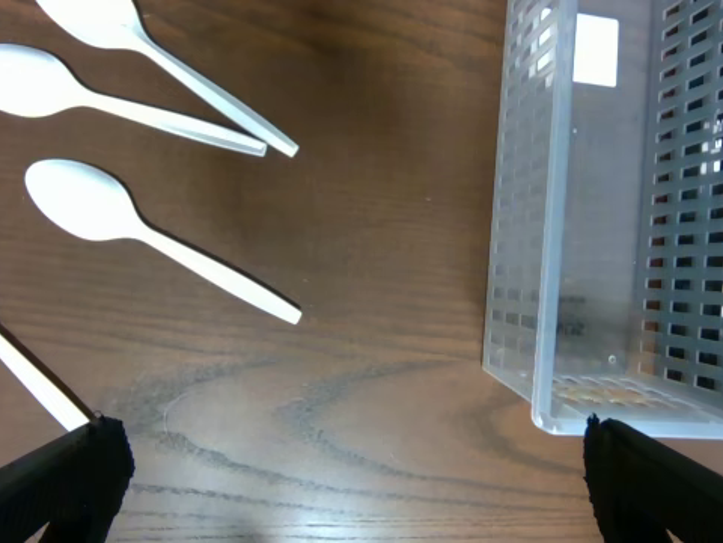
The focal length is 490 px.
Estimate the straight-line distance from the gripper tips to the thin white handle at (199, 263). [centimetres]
20.5 cm.
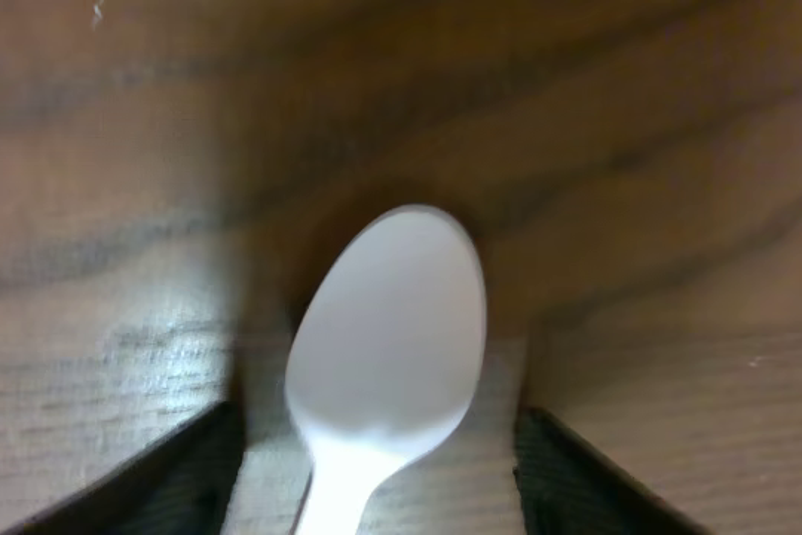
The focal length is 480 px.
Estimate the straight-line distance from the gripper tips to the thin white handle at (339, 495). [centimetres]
1.5 cm.
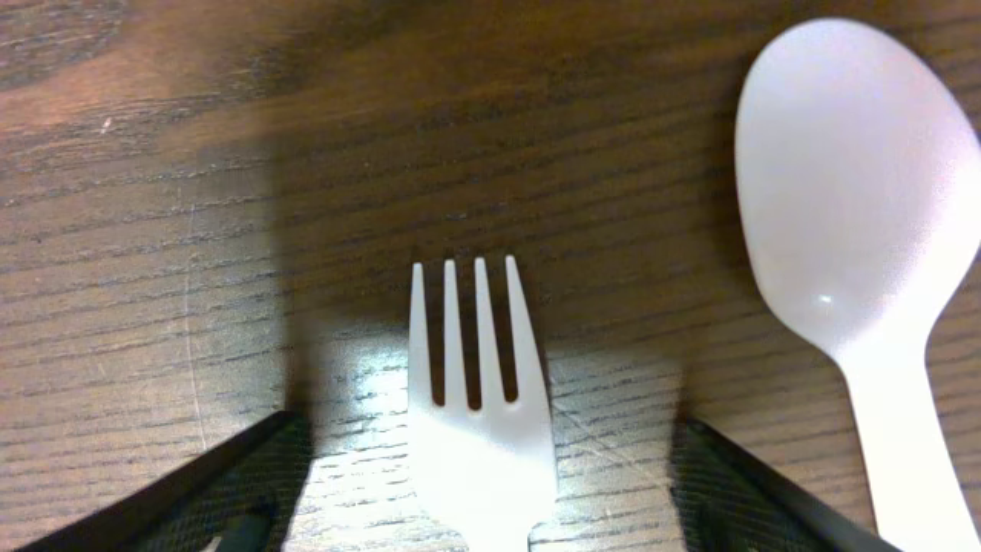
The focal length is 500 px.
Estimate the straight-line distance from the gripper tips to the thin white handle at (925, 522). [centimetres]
9.0 cm.
